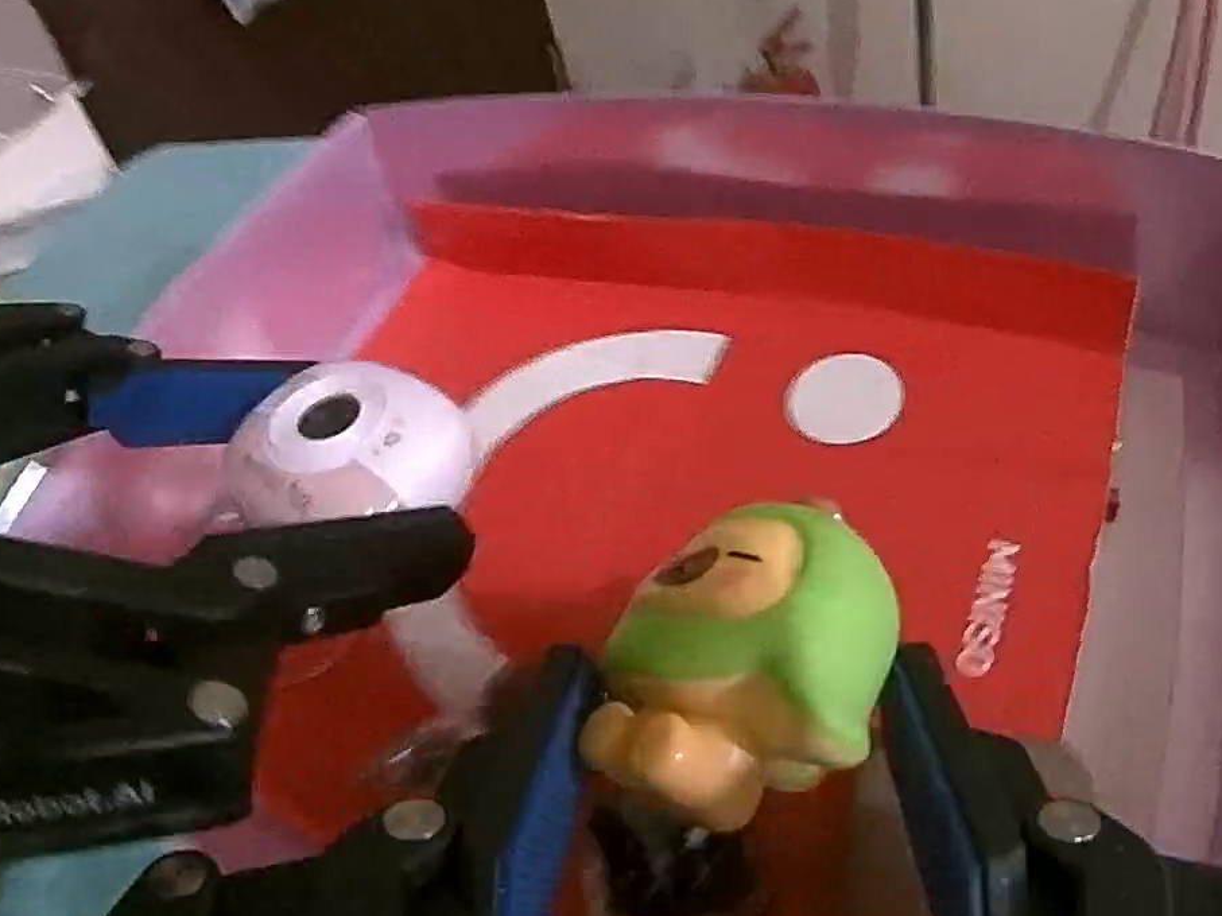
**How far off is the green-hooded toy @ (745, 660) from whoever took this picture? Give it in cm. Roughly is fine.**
about 10 cm

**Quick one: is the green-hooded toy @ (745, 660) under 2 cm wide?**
no

